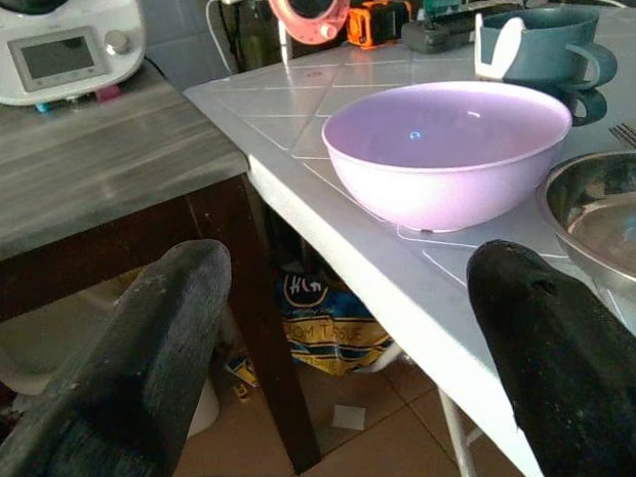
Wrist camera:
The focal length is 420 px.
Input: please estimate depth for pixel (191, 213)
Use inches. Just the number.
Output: 16.0
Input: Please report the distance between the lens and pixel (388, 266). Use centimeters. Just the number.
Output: 23.6
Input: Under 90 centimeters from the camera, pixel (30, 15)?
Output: Yes
